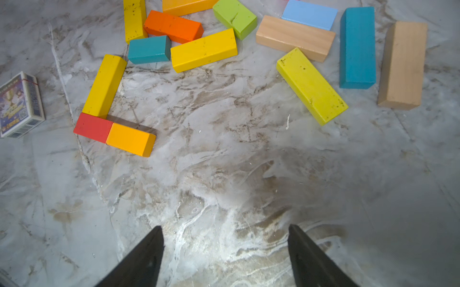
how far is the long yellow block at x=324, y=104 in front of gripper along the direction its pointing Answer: The approach-axis offset between the TCP and the long yellow block at x=324, y=104 is 114 mm.
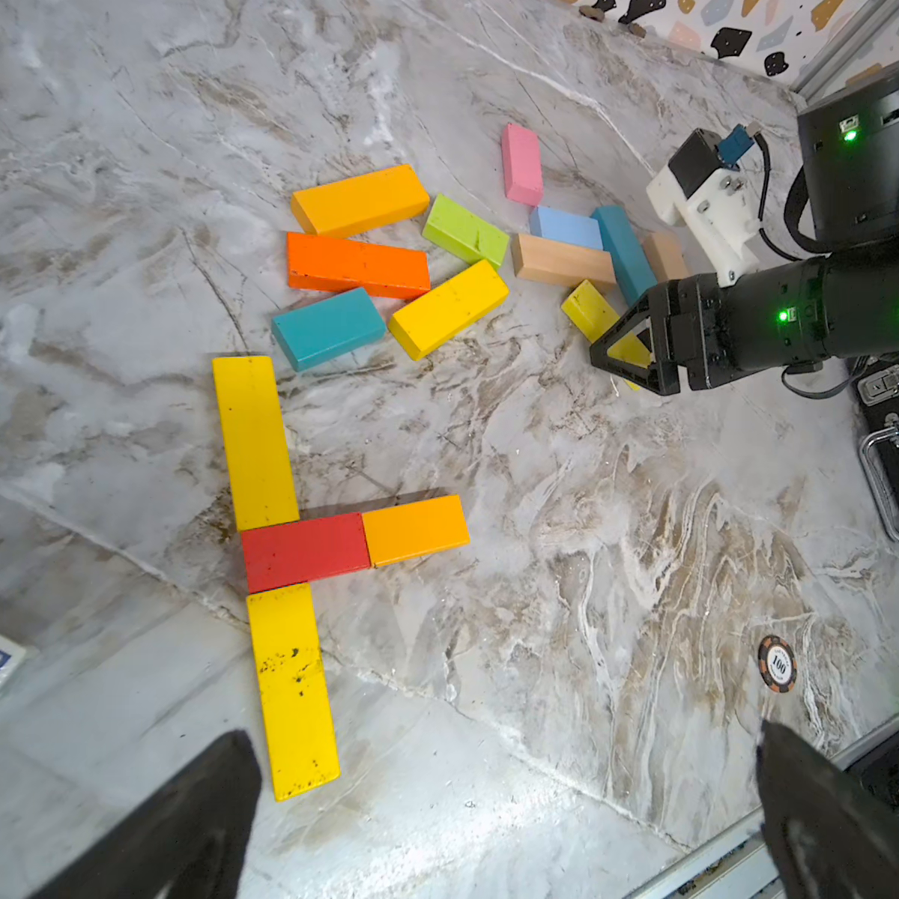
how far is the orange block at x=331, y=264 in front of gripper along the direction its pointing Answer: The approach-axis offset between the TCP and the orange block at x=331, y=264 is 273 mm.
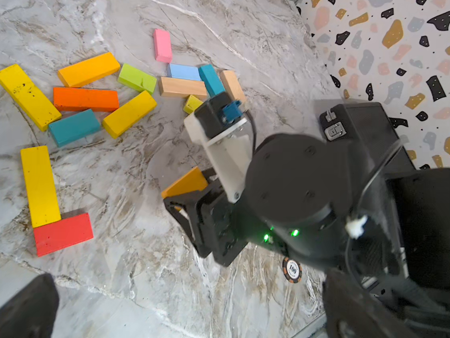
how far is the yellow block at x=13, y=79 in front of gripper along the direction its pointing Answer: The approach-axis offset between the TCP and the yellow block at x=13, y=79 is 287 mm.
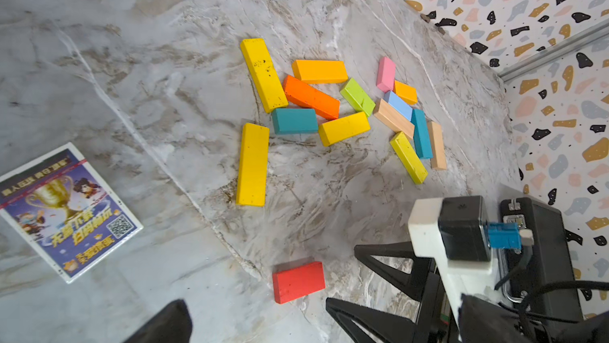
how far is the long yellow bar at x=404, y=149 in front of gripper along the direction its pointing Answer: The approach-axis offset between the TCP and the long yellow bar at x=404, y=149 is 364 mm.
